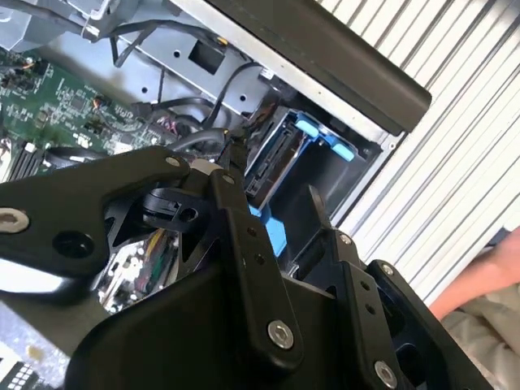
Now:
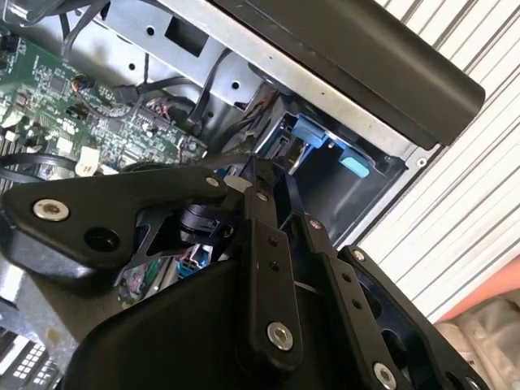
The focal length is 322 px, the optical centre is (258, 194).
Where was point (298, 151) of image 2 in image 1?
[298, 143]
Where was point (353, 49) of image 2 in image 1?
[340, 61]
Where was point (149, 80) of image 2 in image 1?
[162, 99]
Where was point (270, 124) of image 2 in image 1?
[274, 125]
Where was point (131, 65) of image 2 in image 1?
[143, 88]
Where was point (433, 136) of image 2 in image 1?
[399, 125]
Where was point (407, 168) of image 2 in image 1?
[382, 151]
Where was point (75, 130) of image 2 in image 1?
[89, 144]
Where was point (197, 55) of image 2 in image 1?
[213, 74]
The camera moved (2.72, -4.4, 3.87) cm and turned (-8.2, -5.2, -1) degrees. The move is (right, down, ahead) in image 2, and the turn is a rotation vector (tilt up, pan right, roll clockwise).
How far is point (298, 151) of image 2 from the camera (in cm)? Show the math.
Match in image 1: (298, 143)
Lens distortion: small
Corrected for the turn = (298, 143) rotated by (8.2, 5.2, 1) degrees = (331, 94)
Disparity in y = 94 - 151 = -57 px
Pixels from centre = 94 - 194 = -100 px
Depth = (focal length × move down - pixels from centre × move ahead) / disparity = (322 × (-4.4) - (-100) × 3.87) / (-57) = (-1416.8 - (-387)) / (-57) = -1029.8 / (-57) = 18.1 cm
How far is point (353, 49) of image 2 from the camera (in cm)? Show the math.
Match in image 1: (340, 61)
Lens distortion: small
Corrected for the turn = (340, 61) rotated by (8.2, 5.2, 1) degrees = (383, 0)
Disparity in y = 0 - 49 = -49 px
Pixels from centre = 0 - 194 = -194 px
Depth = (focal length × move down - pixels from centre × move ahead) / disparity = (322 × (-4.4) - (-194) × 3.87) / (-49) = (-1416.8 - (-750.78)) / (-49) = -666.02 / (-49) = 13.6 cm
